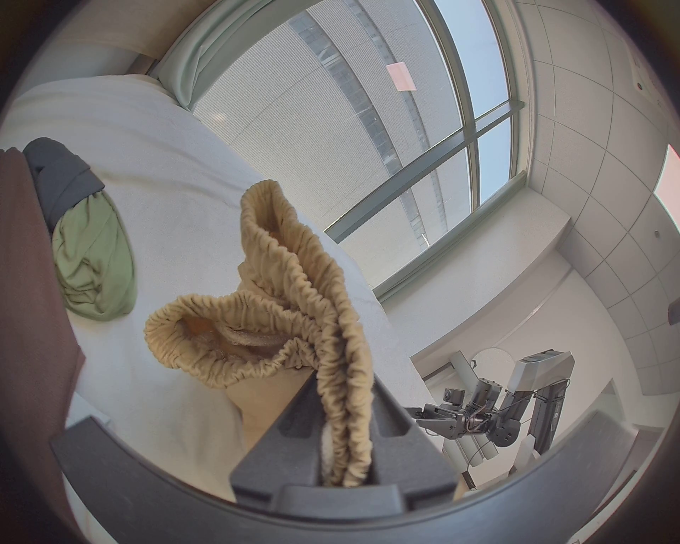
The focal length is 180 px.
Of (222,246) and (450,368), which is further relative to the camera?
(450,368)

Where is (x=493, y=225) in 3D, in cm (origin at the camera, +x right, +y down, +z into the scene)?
(182.0, -55.6, 174.6)

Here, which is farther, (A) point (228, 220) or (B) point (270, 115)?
(B) point (270, 115)

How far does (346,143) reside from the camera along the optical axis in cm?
106.3

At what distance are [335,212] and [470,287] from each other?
1.598m

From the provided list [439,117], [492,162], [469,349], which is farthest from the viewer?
[469,349]

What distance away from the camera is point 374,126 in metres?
1.028

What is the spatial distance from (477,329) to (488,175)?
195.2 centimetres

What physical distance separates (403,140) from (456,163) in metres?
0.705

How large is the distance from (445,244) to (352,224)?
1125 millimetres

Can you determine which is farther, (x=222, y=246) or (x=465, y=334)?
(x=465, y=334)

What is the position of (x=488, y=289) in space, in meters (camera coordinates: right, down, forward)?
(1.576, 0.177, 1.622)

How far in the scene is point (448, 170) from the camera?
1.444 meters

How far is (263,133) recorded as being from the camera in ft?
2.731

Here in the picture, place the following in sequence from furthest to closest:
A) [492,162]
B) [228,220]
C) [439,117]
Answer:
[492,162] > [439,117] > [228,220]

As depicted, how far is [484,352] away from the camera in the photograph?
1926 millimetres

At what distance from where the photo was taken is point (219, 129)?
0.702 meters

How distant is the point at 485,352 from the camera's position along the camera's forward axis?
1920 mm

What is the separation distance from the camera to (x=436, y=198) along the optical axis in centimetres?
162.3

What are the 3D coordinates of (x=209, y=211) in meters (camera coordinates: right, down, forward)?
(-0.283, -0.133, 0.339)

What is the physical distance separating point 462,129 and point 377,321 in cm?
178.3

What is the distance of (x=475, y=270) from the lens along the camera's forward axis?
1.738m

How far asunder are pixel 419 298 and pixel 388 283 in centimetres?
39.0
